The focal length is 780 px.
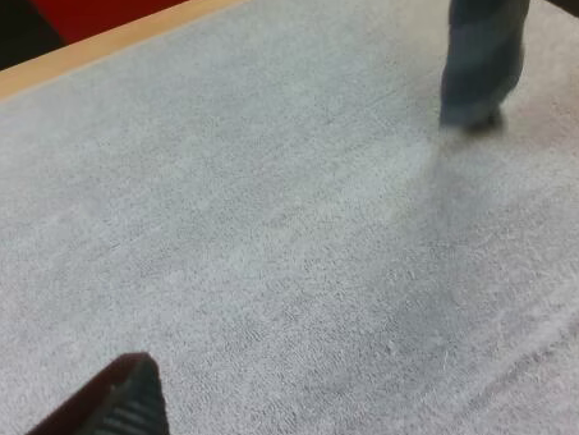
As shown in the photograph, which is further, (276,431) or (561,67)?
(561,67)

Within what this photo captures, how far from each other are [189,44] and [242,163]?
13.2 cm

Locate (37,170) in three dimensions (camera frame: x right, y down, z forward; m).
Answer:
(-0.174, -0.032, 0.556)

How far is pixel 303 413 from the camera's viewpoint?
454mm

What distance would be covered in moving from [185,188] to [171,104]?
8.2 centimetres

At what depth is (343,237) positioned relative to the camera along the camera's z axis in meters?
0.529

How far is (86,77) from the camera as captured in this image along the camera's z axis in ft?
2.000

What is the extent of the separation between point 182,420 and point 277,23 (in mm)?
348

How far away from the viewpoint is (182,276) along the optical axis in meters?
0.508

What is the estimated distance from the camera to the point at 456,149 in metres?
0.577

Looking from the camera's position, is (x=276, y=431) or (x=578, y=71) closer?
(x=276, y=431)

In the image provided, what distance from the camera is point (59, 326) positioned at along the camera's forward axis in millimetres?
485

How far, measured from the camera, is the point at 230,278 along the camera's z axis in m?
0.508

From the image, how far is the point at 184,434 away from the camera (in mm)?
446

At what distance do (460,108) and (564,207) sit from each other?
4.50 inches

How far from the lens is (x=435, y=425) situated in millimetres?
451

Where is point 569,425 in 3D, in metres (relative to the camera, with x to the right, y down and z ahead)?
(0.164, 0.122, 0.452)

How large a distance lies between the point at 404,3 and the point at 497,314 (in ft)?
1.014

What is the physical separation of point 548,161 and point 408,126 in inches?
4.26

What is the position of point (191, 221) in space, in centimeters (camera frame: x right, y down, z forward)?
(-6.7, 0.3, 53.4)
